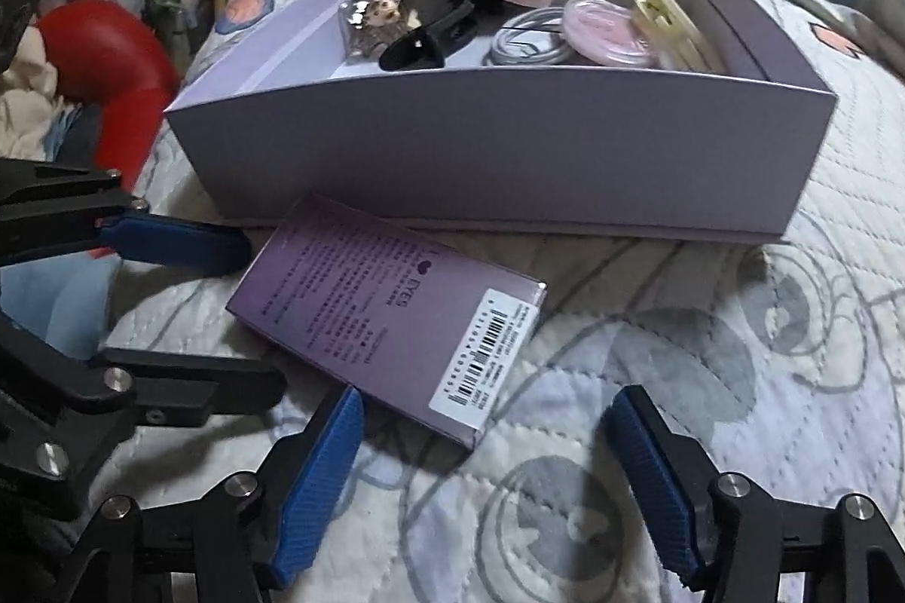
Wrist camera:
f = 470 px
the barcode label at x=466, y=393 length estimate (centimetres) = 3.6
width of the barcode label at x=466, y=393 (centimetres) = 1.4
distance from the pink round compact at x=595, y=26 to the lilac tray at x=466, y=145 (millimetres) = 134
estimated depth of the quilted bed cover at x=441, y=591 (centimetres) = 9.4
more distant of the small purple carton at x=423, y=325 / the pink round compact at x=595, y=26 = pink round compact
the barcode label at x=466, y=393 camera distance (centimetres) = 11.5
